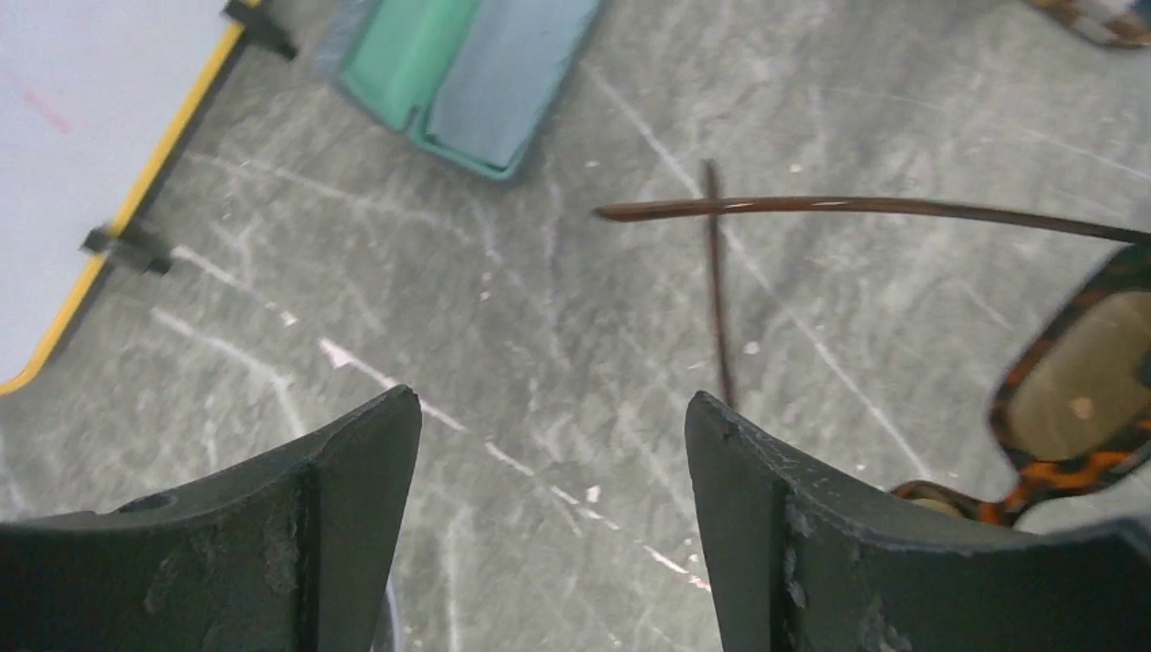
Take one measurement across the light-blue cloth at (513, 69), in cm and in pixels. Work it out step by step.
Physical span ~ 5.8 cm
Opposite edges: (463, 44), (555, 91)
Apparent span = sqrt((555 - 463)**2 + (91 - 44)**2) = 103 px
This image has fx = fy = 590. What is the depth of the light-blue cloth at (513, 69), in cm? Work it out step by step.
Depth = focal length * physical span / apparent span = 590 * 5.8 / 103 = 33.2 cm
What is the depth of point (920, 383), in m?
0.29
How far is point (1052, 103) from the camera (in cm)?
29.5
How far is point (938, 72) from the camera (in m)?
0.30
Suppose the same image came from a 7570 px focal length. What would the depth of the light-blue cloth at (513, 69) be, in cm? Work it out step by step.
Depth = focal length * physical span / apparent span = 7570 * 5.8 / 103 = 426.3 cm
